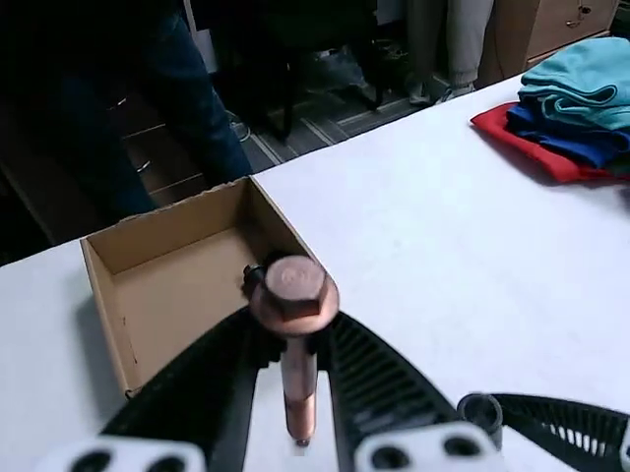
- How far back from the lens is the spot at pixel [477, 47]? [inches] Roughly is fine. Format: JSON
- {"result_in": 75}
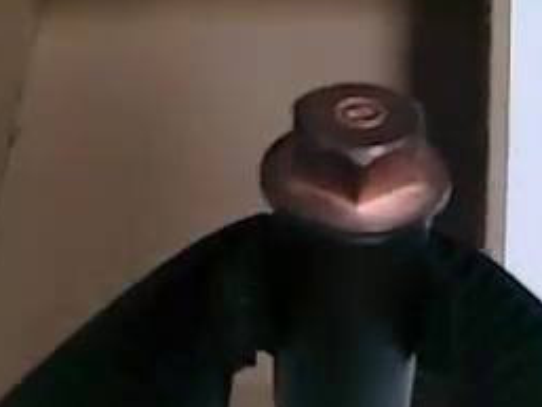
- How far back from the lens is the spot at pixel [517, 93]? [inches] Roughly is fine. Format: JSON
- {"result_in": 11}
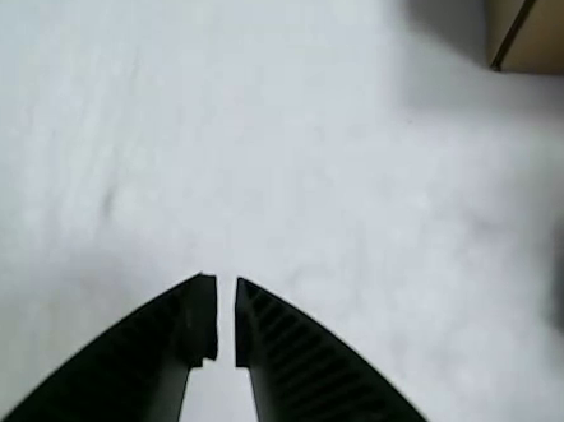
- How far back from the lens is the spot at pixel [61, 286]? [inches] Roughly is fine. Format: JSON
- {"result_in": 7}
